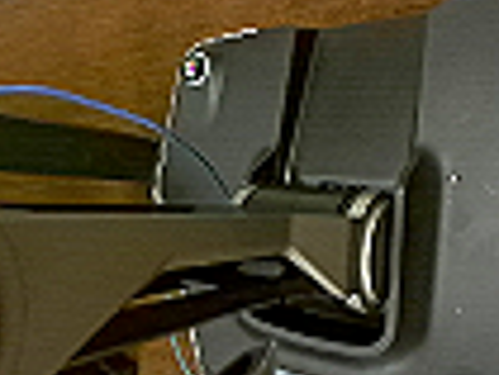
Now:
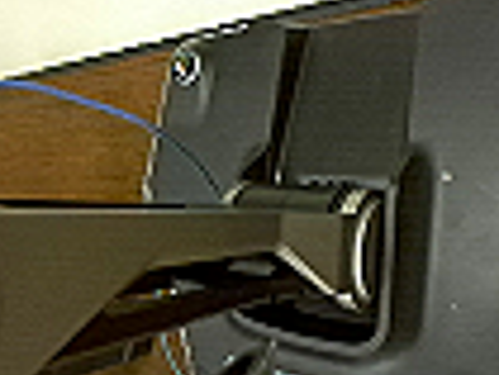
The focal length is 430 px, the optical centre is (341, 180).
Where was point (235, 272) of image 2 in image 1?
[245, 274]
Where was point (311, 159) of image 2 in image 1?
[320, 159]
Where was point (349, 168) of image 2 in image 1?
[358, 169]
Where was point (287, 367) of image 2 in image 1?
[292, 367]
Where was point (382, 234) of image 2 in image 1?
[390, 238]
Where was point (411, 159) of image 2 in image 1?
[420, 160]
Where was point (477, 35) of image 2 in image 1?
[486, 39]
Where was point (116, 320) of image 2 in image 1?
[132, 320]
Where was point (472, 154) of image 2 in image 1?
[480, 157]
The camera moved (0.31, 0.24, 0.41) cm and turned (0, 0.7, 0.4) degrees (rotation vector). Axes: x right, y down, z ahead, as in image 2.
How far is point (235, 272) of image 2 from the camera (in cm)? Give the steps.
Match in image 1: (245, 274)
Lens distortion: small
With the camera's turn undone = (245, 274) rotated by (0, -0.7, -0.4) degrees = (240, 275)
Disparity in x = 240 - 235 = 5 px, too small to triangulate
Depth by eye ~ 33.9 cm
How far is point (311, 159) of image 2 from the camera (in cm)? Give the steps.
Match in image 1: (320, 159)
Lens distortion: small
With the camera's turn undone = (320, 159) rotated by (0, -0.7, -0.4) degrees = (315, 159)
Disparity in x = 315 - 311 = 4 px, too small to triangulate
Depth by eye ~ 57.3 cm
